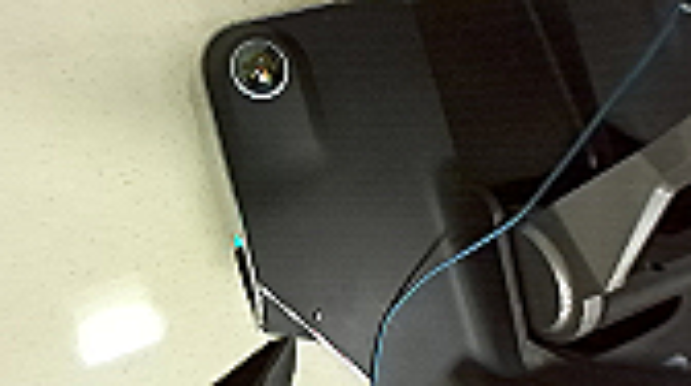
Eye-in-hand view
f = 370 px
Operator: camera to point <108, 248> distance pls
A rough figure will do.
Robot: 59cm.
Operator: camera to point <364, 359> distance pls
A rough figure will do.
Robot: 34cm.
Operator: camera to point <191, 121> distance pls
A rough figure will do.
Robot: 61cm.
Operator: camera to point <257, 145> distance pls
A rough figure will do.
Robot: 34cm.
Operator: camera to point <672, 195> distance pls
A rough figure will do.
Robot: 24cm.
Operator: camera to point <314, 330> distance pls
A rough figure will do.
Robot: 34cm.
